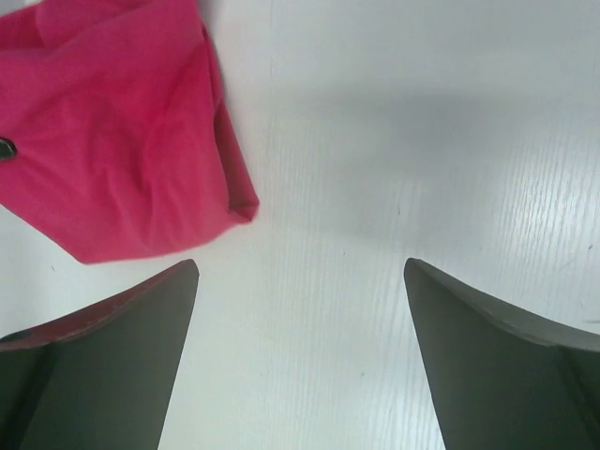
Depth of the point at 122,176 from the viewer?
A: 19.6 inches B: 11.8 inches C: 32.8 inches

B

Which one's nearer, the point at 503,18 or the point at 421,422?
A: the point at 421,422 B: the point at 503,18

B

Is it the point at 237,228 or the point at 517,151 that's farther from the camera?
A: the point at 517,151 B: the point at 237,228

B

Depth to the point at 457,140, please.
A: 5.0 inches B: 9.0 inches

B

